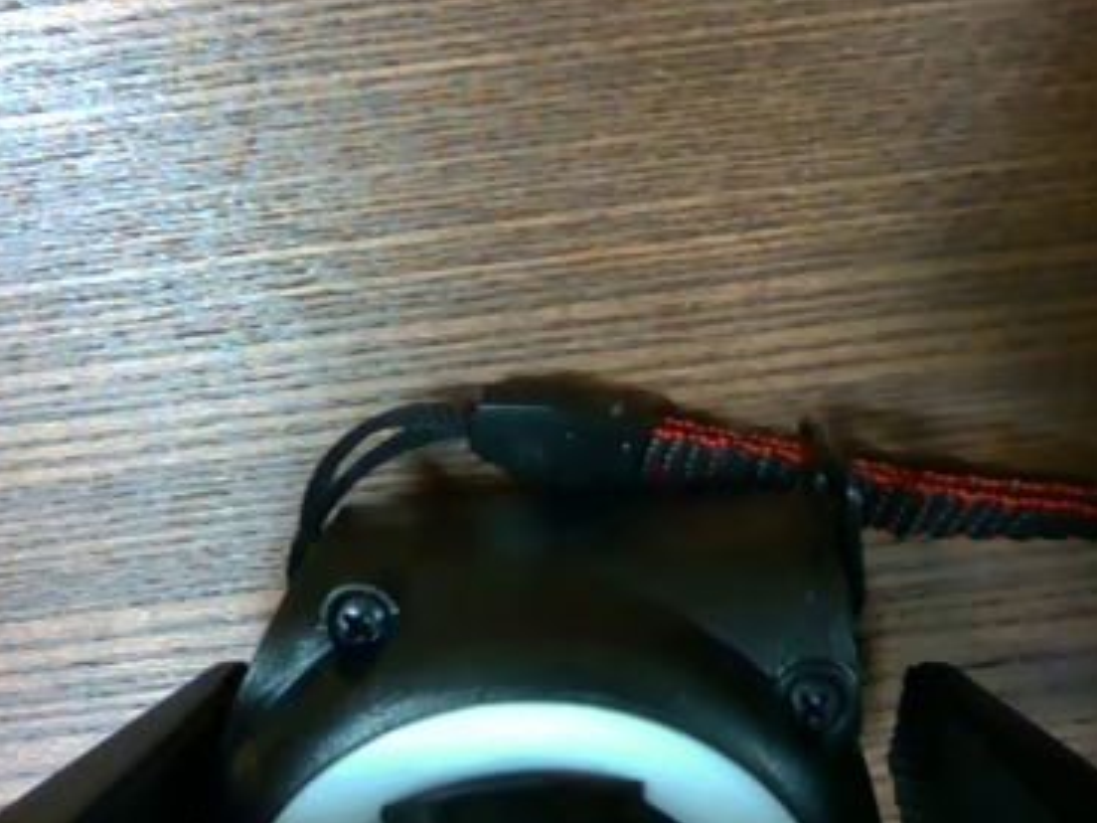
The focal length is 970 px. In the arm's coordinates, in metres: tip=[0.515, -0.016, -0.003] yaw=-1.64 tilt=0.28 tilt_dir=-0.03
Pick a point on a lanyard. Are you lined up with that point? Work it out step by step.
Lanyard: at (1068, 520)
Going straight down, the gripper lands at: (581, 708)
Gap right in the picture ≈ 0.049 m
Gap up in the picture ≈ 0.018 m
Picture right, in the arm's axes = (cos(yaw), sin(yaw)) = (cos(-1.64), sin(-1.64)) = (-0.069, -0.998)
Picture up, in the arm's axes = (-sin(yaw), cos(yaw)) = (0.998, -0.069)
Move = gap right · picture right + gap up · picture up = 0.049 · (-0.069, -0.998) + 0.018 · (0.998, -0.069) = (0.015, -0.050) m
Goal = tip + move = (0.515, -0.016) + (0.015, -0.050) = (0.530, -0.066) m
Distance to move = √(0.015² + (-0.050)²) = 0.052 m
Lined up (within 0.02 m)? 0.052 ≥ 0.02, so no
